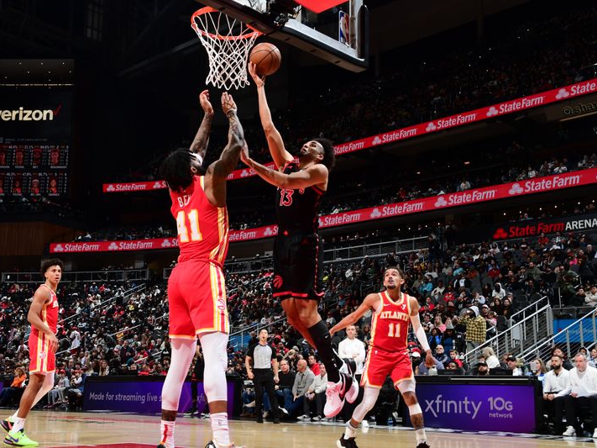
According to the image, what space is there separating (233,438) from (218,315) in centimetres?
407

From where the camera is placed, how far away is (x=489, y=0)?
32669 mm

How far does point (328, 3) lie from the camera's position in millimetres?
8182

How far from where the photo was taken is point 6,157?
33.4 m

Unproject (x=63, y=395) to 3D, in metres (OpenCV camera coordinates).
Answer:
(-6.72, 4.90, 19.37)

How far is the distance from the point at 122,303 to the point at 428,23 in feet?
68.0

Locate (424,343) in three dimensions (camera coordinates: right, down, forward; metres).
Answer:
(1.45, 1.37, 7.72)

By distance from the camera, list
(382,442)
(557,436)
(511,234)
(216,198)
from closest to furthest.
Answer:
(216,198) → (382,442) → (557,436) → (511,234)

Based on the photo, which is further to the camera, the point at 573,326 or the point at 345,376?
the point at 573,326

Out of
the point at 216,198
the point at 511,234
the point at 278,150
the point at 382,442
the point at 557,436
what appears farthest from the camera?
the point at 511,234

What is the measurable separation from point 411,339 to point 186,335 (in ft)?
40.3

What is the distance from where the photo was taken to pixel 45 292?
25.7 feet

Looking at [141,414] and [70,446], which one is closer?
[70,446]

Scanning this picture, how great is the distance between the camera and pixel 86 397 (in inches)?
717

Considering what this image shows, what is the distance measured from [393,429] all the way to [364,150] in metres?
20.8

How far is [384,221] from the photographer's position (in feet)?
97.4

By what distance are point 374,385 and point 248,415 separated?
314 inches

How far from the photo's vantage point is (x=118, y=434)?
8561 mm

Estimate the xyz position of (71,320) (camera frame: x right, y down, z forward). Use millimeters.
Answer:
(-10170, 4334, 30375)

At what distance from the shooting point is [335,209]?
3114cm

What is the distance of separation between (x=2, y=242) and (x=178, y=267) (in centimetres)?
3386

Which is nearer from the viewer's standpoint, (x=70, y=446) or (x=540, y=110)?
(x=70, y=446)

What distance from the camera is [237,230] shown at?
32908 millimetres
